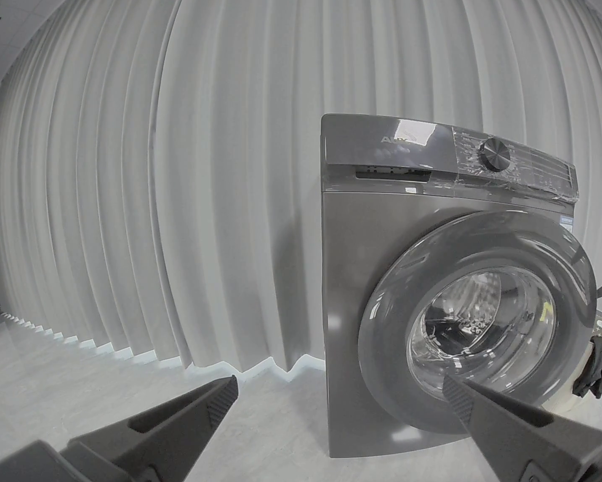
Looking through the camera, the spot at pixel (363, 219) is about 13.2 inches away.
From where the picture was taken, the spot at pixel (261, 298) is about 33.5 inches away.
Of the spot at pixel (231, 174) and the spot at pixel (408, 239), the one in front from the camera's view is the spot at pixel (408, 239).
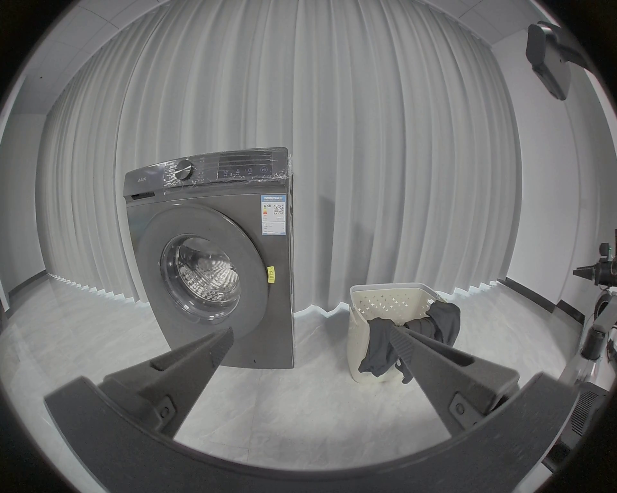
Looking through the camera, the spot at pixel (319, 299) is about 42.1 inches away.
From where the picture was taken, the spot at pixel (422, 114) is about 29.0 inches away.
Of the spot at pixel (209, 214) and the spot at pixel (354, 96), the one in front from the camera's view is the spot at pixel (209, 214).
